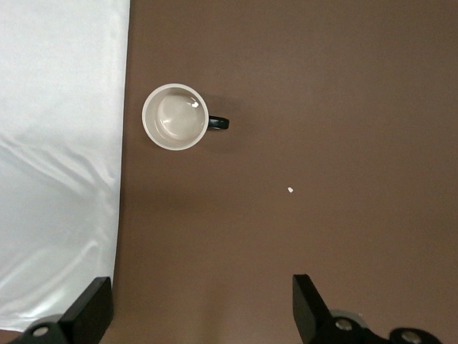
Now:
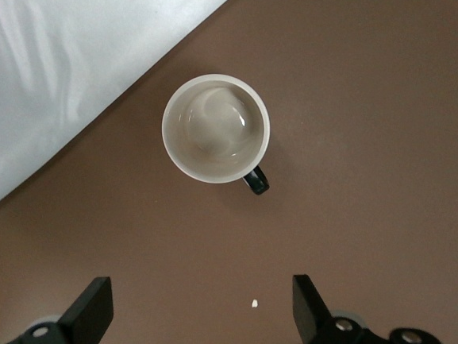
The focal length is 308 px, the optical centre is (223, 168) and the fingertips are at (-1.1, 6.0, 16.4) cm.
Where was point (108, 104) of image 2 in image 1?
[120, 158]
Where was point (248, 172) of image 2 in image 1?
[207, 122]
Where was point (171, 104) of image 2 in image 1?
[146, 127]
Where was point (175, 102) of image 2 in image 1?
[147, 124]
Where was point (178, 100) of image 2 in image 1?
[147, 121]
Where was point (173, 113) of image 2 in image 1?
[152, 130]
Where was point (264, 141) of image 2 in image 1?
[201, 101]
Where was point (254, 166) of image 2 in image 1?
[208, 117]
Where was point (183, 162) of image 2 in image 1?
[176, 145]
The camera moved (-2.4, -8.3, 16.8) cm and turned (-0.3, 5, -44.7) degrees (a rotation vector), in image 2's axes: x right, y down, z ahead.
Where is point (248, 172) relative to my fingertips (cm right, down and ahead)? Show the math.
Same point in image 1: (207, 122)
Lens distortion: small
Corrected for the turn = (207, 122) rotated by (0.3, -5, 44.7) degrees = (220, 112)
Disparity in y = 112 - 172 = -60 px
Pixels from centre = 112 - 168 = -56 px
Depth = (focal length × move down - pixels from centre × move ahead) / disparity = (308 × (-8.3) - (-56) × 16.8) / (-60) = (-2556.4 - (-940.8)) / (-60) = -1615.6 / (-60) = 26.9 cm
Right of the camera = (x - centre x) × depth / focal length = (248 - 223) × 26.9 / 308 = 2.2 cm
Down from the camera = (y - centre y) × depth / focal length = (172 - 168) × 26.9 / 308 = 0.3 cm
Offset = (right, down, depth) - fingertips = (2.2, 0.3, 26.9) - (-1.1, 6.0, 16.4) = (3.3, -5.7, 10.5) cm
Between the fingers? no
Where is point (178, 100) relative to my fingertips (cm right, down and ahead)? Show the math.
Same point in image 1: (147, 121)
Lens distortion: small
Corrected for the turn = (147, 121) rotated by (0.3, -5, 44.7) degrees = (178, 68)
Disparity in y = 68 - 100 = -32 px
Pixels from centre = 68 - 168 = -100 px
Depth = (focal length × move down - pixels from centre × move ahead) / disparity = (308 × (-8.3) - (-100) × 16.8) / (-32) = (-2556.4 - (-1680)) / (-32) = -876.4 / (-32) = 27.4 cm
Right of the camera = (x - centre x) × depth / focal length = (178 - 223) × 27.4 / 308 = -4.0 cm
Down from the camera = (y - centre y) × depth / focal length = (100 - 168) × 27.4 / 308 = -6.0 cm
Offset = (right, down, depth) - fingertips = (-4.0, -6.0, 27.4) - (-1.1, 6.0, 16.4) = (-2.9, -12.0, 11.0) cm
Between the fingers? no
